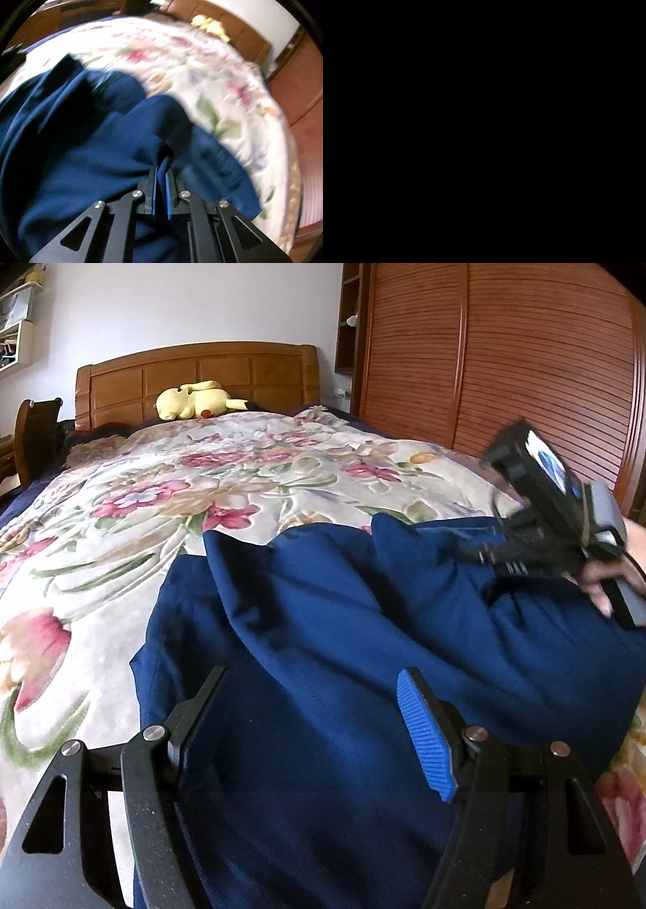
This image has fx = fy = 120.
what depth is pixel (228, 196) at
a: 3 in
b: 6 in
b: 6 in
Calculate the distance from the navy garment at (97, 145) to pixel (157, 160).
a: 2 in
b: 3 in
b: 3 in
How far is the navy garment at (97, 145) from me, looking through this camera?
a: 2 in
b: 3 in
c: 6 in
d: 11 in
c: 6 in
Which is closer: pixel (156, 167), pixel (69, 124)?
a: pixel (69, 124)
b: pixel (156, 167)
b: pixel (156, 167)
Compute the depth of pixel (130, 89) in camera coordinates.
a: 8 in
b: 4 in
a: 8 in
What depth would a depth sensor at the camera report for pixel (224, 192)?
a: 1 in
b: 3 in
c: 12 in
d: 6 in
d: 6 in
which is nearer, pixel (239, 177) or pixel (157, 160)
a: pixel (157, 160)
b: pixel (239, 177)
a: pixel (157, 160)
